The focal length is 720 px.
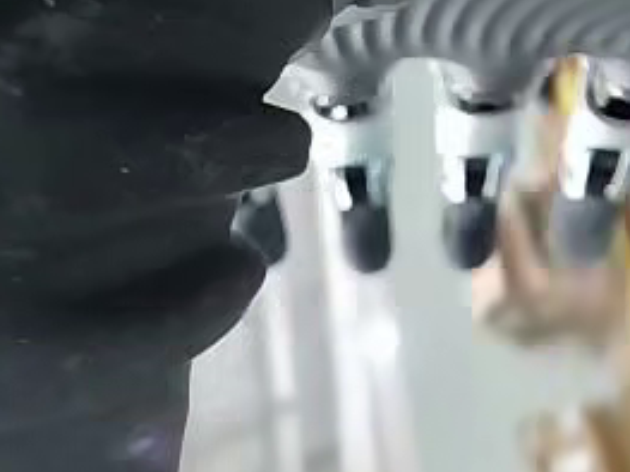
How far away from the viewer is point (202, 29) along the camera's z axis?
7.0cm

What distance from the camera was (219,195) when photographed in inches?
3.11

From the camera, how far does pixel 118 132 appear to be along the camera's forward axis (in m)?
0.067

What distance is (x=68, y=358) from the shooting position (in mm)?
71

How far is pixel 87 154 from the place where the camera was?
0.065 m

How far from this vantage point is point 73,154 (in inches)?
2.53

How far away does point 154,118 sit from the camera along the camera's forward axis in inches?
2.73

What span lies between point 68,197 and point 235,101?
2.1cm

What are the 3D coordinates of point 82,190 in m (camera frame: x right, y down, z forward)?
(-0.020, -0.004, 0.065)

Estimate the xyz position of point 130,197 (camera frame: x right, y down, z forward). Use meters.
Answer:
(-0.017, -0.003, 0.069)

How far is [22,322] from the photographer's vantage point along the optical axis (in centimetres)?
7.1

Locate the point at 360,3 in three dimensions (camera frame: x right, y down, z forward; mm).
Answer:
(6, -27, 91)

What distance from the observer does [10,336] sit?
0.232 feet
